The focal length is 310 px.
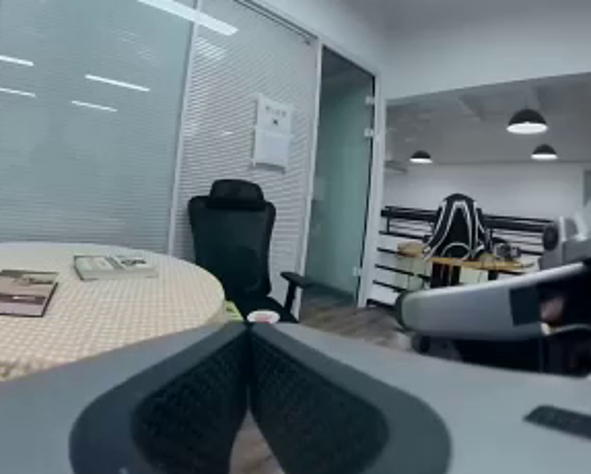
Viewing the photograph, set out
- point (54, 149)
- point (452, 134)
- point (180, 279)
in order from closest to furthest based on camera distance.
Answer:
point (180, 279)
point (54, 149)
point (452, 134)

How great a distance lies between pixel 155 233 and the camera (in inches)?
62.29

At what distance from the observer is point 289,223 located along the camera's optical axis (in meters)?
2.282

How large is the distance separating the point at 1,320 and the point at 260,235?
1.395 m

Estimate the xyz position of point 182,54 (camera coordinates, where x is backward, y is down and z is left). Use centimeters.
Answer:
(-146.9, -102.0, 61.9)

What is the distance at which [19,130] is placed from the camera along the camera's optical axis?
0.996m

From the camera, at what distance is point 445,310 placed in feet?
0.541

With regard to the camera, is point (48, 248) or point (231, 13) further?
point (231, 13)

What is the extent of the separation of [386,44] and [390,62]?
9.60 inches

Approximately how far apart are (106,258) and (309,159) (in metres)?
1.715

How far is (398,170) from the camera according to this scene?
389.5cm

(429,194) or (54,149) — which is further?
(429,194)

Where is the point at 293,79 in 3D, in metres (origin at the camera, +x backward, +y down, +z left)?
(-2.090, -1.143, -0.013)

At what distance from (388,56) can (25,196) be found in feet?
10.861

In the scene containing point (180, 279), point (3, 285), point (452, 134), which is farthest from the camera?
point (452, 134)

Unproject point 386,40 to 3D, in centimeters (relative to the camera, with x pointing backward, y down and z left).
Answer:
(-288.2, -202.5, -103.7)

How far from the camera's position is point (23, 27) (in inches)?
34.37

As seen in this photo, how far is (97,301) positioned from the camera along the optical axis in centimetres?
69.2

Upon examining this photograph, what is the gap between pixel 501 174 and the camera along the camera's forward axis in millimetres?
3361

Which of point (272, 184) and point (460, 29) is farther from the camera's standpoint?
point (460, 29)

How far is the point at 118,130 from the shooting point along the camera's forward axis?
4.349 ft

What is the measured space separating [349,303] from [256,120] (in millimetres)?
2062

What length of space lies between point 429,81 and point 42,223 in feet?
10.428
